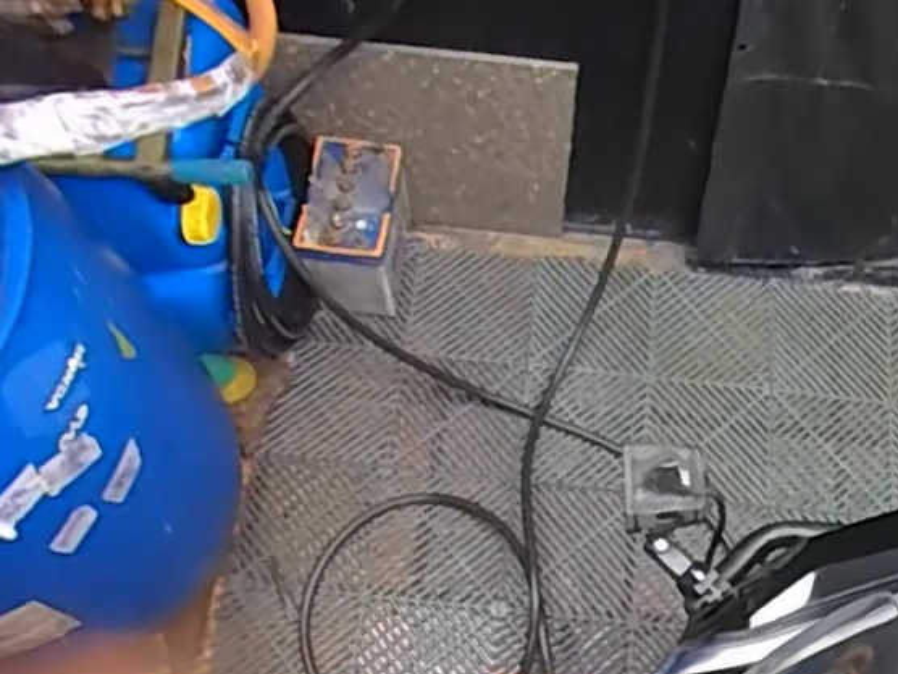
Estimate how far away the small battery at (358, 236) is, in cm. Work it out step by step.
Opposite edges: (370, 140), (348, 311)
Real size ≈ 27.0 cm
Apparent size = sqrt((370 - 348)^2 + (311 - 140)^2) = 172 px
Focal length ≈ 950 px
Depth = focal length * real size / apparent size = 950 * 27.0 / 172 = 149.1 cm
